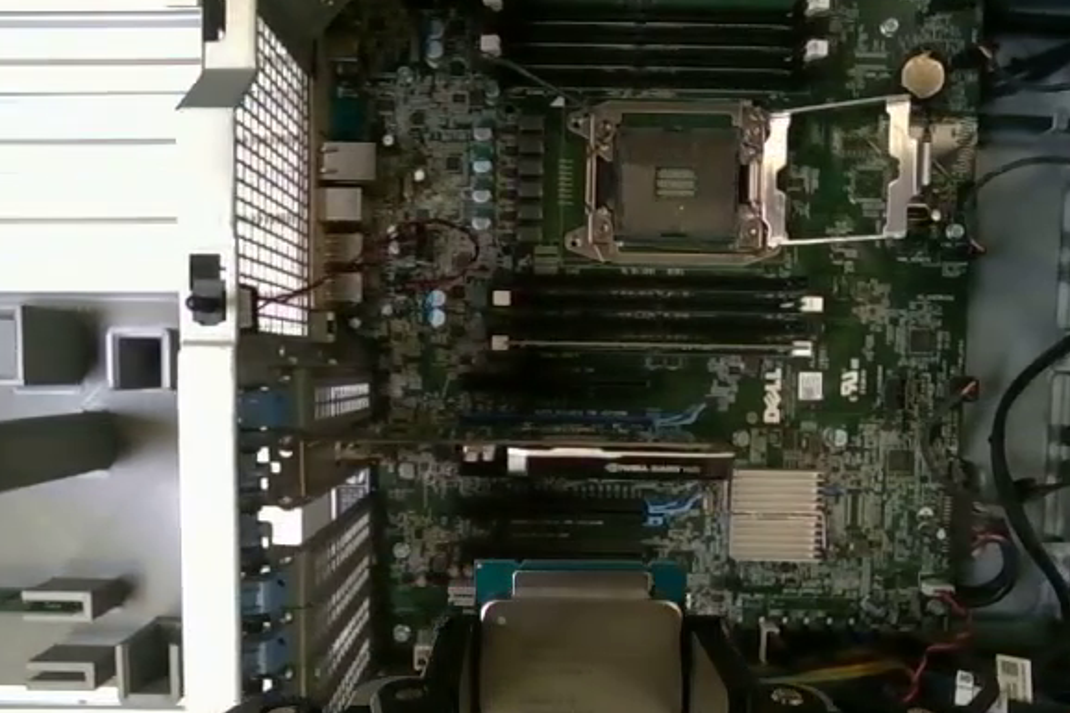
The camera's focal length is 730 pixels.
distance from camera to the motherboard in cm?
35.0 cm.
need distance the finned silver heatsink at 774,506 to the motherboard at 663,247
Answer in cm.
13.6 cm.
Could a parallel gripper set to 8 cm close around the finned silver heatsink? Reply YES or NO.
YES.
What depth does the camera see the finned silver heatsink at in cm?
35.5 cm.
